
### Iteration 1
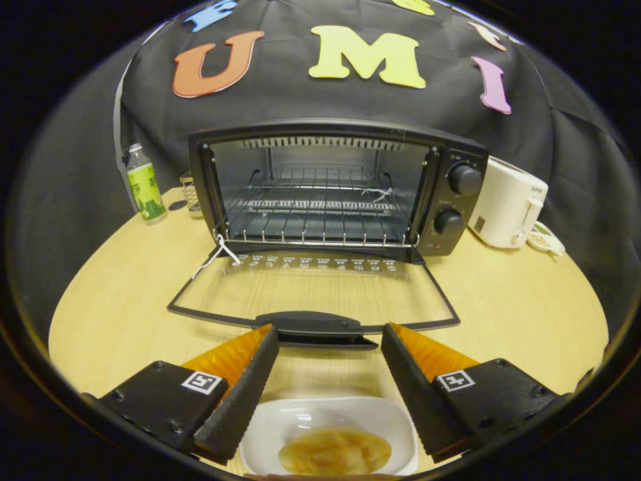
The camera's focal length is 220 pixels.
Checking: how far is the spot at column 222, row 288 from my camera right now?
~24.6 cm.

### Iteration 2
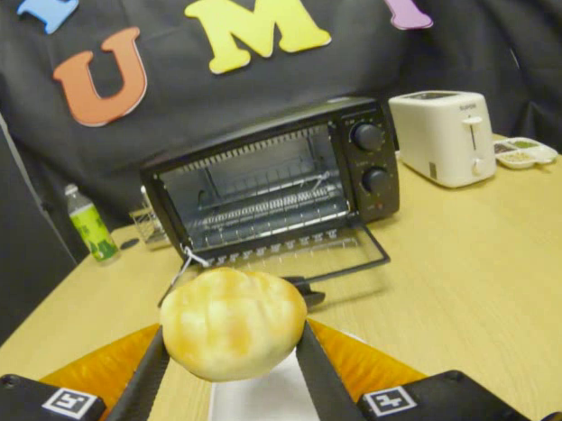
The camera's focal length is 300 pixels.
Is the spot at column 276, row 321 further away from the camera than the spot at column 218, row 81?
No.

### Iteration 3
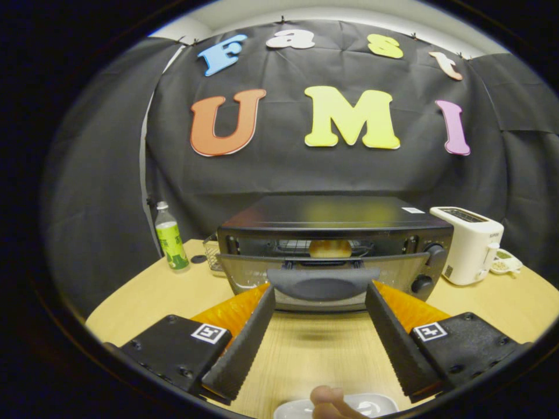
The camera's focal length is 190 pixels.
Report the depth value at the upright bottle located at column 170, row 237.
~40.7 cm.
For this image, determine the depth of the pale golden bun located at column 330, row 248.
~22.0 cm.
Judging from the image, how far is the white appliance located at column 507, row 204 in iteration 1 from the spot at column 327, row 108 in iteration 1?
~49.3 cm.
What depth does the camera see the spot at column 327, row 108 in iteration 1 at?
~47.9 cm.
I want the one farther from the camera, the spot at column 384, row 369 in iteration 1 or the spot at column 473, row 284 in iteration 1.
The spot at column 473, row 284 in iteration 1.
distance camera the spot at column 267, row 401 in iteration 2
~18.3 cm.
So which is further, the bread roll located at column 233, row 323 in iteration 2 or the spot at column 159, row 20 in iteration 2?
The spot at column 159, row 20 in iteration 2.
